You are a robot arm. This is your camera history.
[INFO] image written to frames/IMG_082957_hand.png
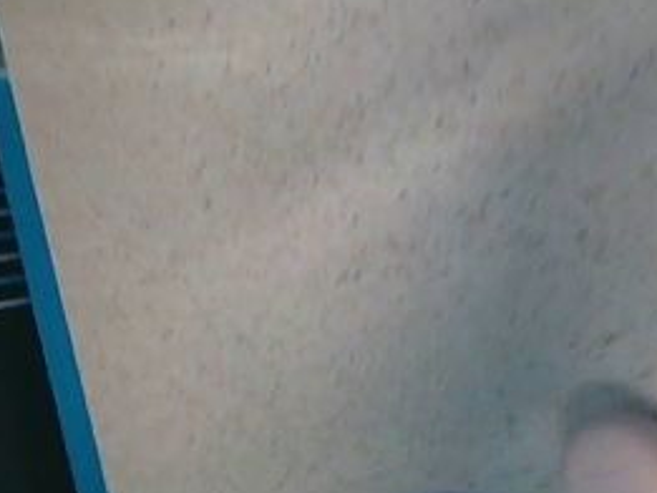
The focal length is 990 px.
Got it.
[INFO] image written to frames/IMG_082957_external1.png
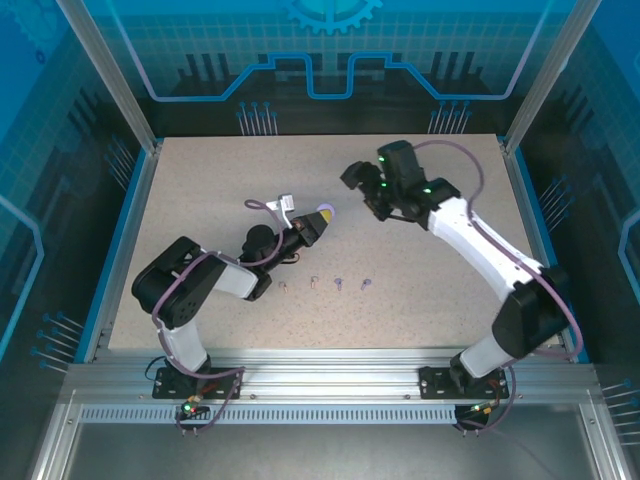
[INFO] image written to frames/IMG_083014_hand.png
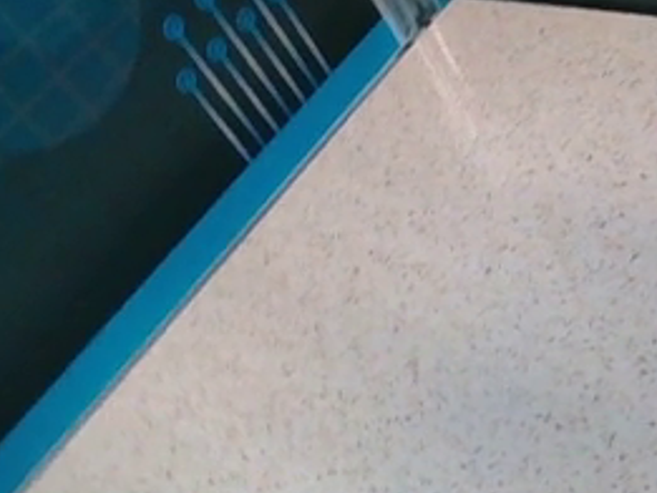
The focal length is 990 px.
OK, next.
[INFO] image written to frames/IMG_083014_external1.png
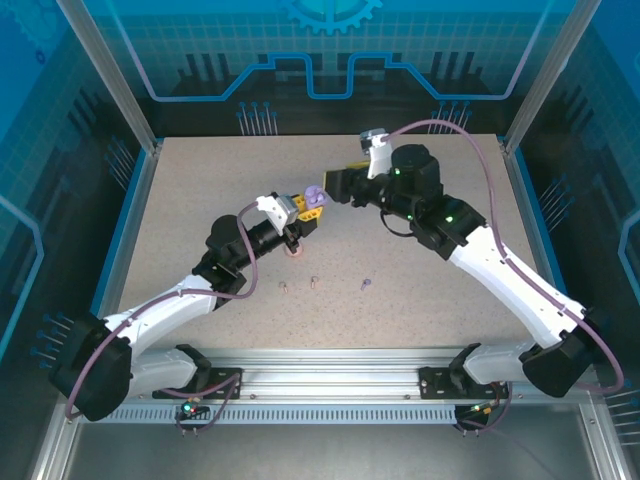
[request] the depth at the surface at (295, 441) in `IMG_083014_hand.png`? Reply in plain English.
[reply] 0.615 metres.
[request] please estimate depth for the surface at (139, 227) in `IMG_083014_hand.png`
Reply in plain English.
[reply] Approximately 0.810 metres.
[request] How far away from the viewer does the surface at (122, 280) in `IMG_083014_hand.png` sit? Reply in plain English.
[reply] I'd estimate 0.811 metres.
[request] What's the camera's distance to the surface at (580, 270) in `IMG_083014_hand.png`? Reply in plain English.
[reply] It's roughly 0.590 metres from the lens.
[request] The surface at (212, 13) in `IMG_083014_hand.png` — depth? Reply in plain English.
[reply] It's 0.801 metres away.
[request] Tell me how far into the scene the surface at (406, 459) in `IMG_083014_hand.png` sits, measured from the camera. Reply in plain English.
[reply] 0.565 metres from the camera.
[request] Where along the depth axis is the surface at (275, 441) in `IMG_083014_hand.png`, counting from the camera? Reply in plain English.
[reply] It's 0.624 metres away.
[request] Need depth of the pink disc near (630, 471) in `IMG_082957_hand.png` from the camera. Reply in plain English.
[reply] About 0.328 metres.
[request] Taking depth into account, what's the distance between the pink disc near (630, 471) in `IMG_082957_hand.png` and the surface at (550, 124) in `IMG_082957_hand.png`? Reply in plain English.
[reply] It comes to 0.128 metres.
